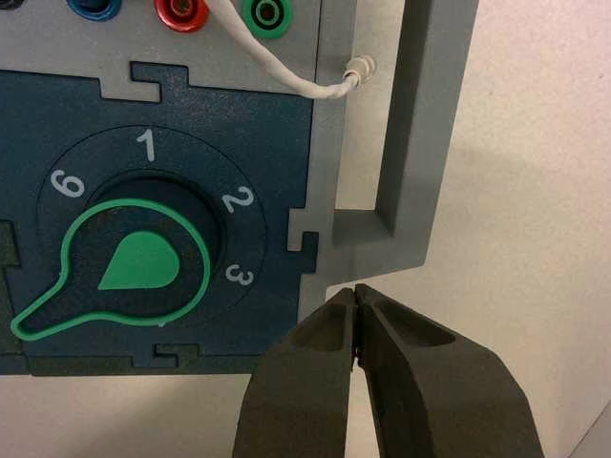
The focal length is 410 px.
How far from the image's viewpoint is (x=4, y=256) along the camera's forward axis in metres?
0.134

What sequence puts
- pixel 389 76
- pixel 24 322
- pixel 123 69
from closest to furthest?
1. pixel 123 69
2. pixel 24 322
3. pixel 389 76

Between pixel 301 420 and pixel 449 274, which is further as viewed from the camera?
pixel 449 274

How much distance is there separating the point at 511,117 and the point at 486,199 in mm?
49

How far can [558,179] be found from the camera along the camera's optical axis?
234 mm

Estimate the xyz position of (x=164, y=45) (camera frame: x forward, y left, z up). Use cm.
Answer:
(11.3, 3.8, 5.0)

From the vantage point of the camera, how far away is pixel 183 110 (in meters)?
0.121

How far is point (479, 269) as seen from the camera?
256mm

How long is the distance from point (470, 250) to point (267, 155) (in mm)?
172

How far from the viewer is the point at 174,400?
0.926 feet

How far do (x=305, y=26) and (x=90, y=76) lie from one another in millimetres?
61

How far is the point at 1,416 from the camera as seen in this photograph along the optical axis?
0.277m

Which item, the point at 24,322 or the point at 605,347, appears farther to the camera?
the point at 605,347

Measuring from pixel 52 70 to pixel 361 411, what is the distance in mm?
282

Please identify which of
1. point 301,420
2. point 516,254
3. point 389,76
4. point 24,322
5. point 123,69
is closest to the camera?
point 301,420

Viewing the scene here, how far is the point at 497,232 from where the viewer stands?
246mm

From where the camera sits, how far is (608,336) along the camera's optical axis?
288 mm

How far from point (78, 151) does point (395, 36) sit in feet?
0.501

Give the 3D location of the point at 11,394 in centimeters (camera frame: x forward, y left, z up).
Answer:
(27.1, 18.6, -10.6)

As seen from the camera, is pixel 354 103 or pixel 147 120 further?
pixel 354 103

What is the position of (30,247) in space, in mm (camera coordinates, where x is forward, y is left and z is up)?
(133, 87, -6)

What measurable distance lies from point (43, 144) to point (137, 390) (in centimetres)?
20.7

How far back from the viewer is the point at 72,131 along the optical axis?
120 millimetres
